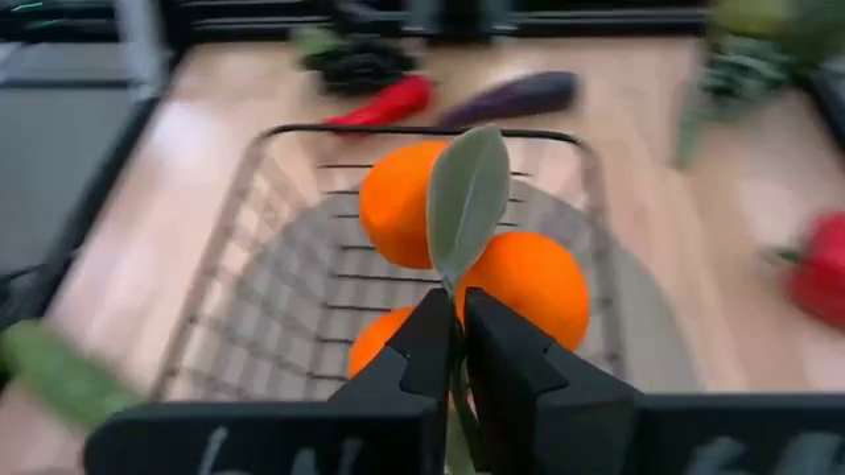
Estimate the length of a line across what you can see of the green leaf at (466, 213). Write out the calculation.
True span ≈ 2.0 cm
Edge pixels: (427, 210), (501, 216)
Apparent span = √((501 − 427)² + (216 − 210)²) = 74 px
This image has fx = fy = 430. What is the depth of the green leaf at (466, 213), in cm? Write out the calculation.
Depth = focal length × true span ÷ apparent span = 430 × 2.0 ÷ 74 = 11.6 cm
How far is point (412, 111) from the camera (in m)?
0.457
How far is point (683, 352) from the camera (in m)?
0.320
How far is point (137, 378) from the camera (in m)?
0.340
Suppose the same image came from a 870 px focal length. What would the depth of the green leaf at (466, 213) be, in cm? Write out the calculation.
Depth = focal length × true span ÷ apparent span = 870 × 2.0 ÷ 74 = 23.5 cm
